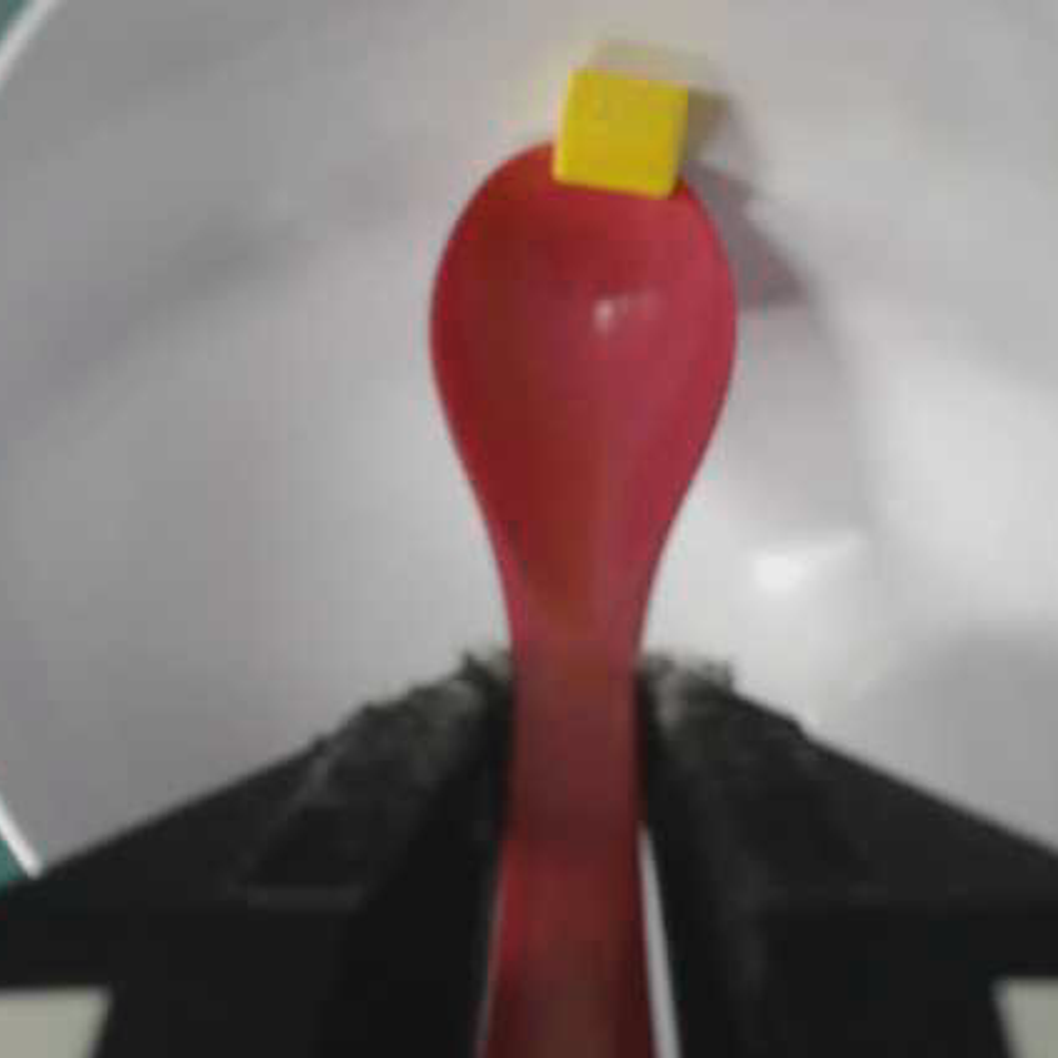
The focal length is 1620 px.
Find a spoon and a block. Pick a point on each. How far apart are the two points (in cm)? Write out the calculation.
Spoon: at (554, 451), depth ≈ 17.8 cm
Block: at (621, 136), depth ≈ 19.2 cm
Offset across the image ≈ 3.9 cm
Depth offset = 19.2 - 17.8 = 1.4 cm
Total distance = sqrt(offset across the image^2 + depth offset^2) = sqrt(3.9^2 + 1.4^2) = 4.1 cm
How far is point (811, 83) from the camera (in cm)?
20.4
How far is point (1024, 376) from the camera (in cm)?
20.6
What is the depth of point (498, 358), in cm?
18.2
